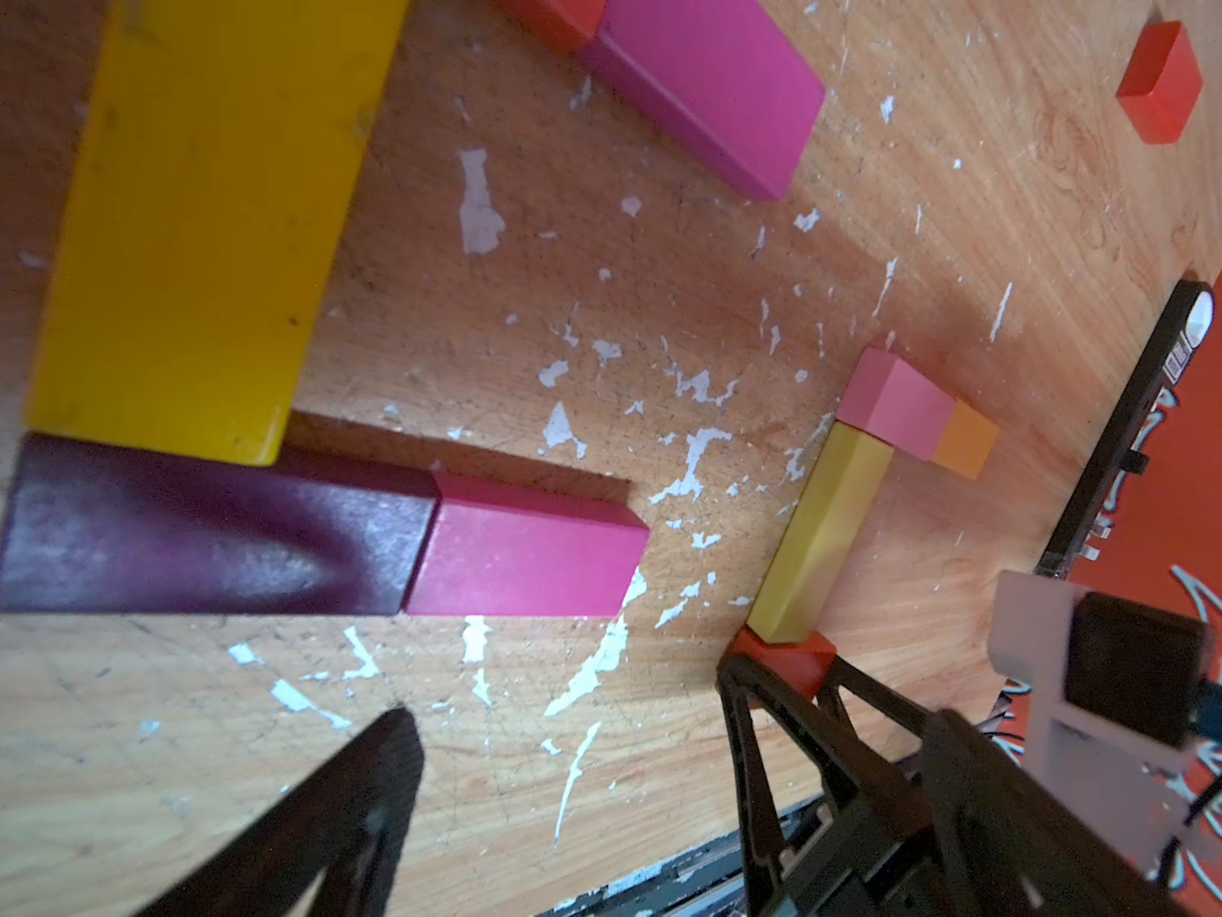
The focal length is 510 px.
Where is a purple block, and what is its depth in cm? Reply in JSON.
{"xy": [132, 529], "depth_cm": 8.3}
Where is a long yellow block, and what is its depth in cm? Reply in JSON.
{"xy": [234, 106], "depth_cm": 7.3}
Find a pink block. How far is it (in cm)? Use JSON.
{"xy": [702, 62], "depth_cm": 10.9}
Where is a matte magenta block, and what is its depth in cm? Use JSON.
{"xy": [896, 406], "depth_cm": 20.0}
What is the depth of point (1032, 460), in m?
0.35
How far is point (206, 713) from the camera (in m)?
0.11
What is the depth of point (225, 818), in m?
0.12
